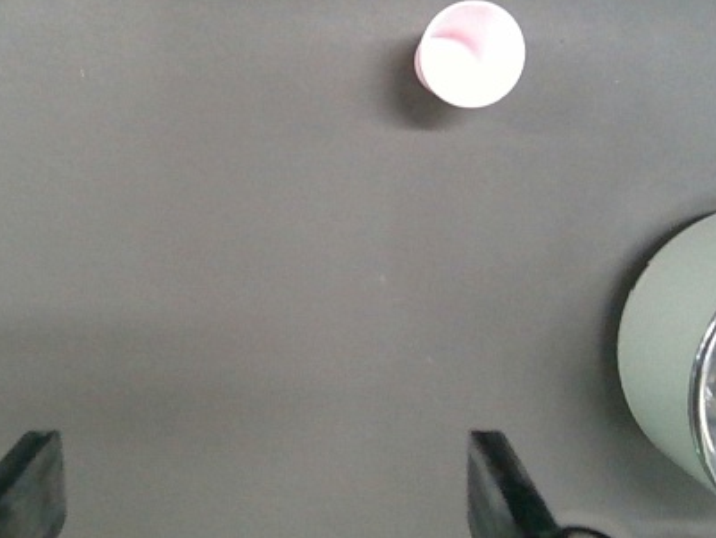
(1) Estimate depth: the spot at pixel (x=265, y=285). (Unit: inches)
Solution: 23.6 in
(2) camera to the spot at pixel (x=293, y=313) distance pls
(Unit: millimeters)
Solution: 607 mm
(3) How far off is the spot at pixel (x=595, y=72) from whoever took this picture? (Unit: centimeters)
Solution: 59.3 cm
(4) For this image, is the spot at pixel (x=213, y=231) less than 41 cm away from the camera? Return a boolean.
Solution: False
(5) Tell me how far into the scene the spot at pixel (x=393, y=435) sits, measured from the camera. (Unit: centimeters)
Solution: 63.8 cm
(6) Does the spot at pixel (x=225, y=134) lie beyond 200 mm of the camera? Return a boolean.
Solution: True
